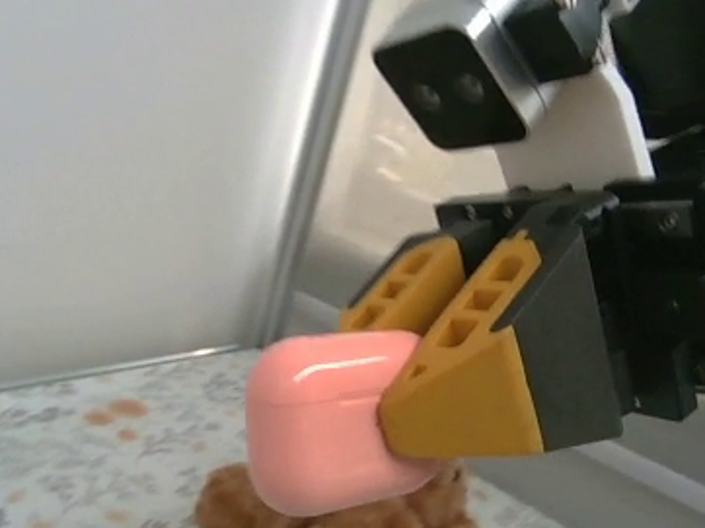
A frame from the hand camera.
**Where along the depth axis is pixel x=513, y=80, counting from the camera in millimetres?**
218

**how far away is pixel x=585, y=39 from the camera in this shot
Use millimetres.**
209

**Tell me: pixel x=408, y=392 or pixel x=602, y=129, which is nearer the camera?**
pixel x=408, y=392

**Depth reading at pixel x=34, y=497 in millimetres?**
573

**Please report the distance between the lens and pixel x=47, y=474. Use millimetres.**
607

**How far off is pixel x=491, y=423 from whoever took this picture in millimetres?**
188

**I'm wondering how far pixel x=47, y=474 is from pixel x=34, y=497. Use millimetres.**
35

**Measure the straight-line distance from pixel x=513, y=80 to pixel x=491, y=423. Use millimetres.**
95

